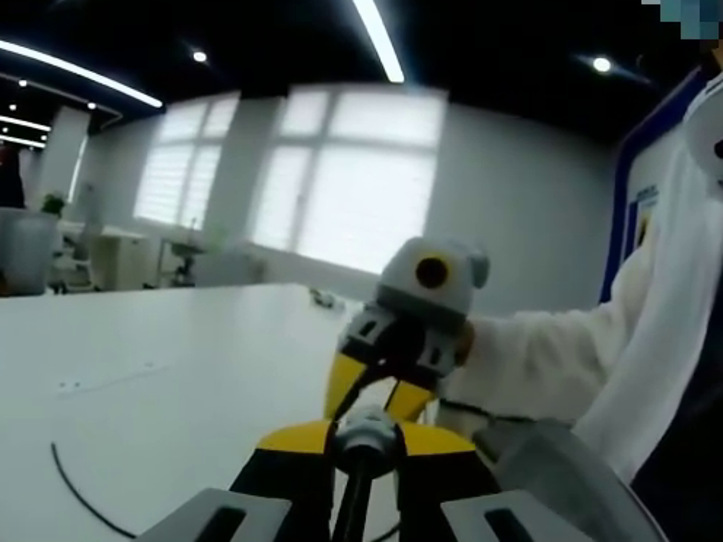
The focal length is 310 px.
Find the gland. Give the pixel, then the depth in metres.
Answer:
(366,434), 0.089 metres

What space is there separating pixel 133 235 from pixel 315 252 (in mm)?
2079

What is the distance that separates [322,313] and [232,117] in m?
2.701

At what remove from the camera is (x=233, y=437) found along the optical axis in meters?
0.420

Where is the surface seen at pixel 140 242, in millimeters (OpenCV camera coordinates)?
(-2384, -331, 2704)

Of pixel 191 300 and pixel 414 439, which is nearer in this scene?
pixel 414 439

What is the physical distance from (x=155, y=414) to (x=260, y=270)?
2495 millimetres

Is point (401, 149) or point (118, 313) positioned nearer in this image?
point (118, 313)

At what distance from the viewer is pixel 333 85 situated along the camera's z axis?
2.608 m

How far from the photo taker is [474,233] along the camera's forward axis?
2278 mm

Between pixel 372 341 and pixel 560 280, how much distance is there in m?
2.429

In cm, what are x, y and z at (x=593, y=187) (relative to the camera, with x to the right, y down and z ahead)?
(193.7, -72.3, 197.0)

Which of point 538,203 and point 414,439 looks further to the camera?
point 538,203

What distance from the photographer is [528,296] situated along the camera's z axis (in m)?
2.150

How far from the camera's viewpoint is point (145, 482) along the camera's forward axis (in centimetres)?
24.7

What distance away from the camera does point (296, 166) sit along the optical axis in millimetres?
2696

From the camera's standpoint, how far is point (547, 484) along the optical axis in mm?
195

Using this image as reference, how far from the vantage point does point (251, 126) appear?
9.331ft
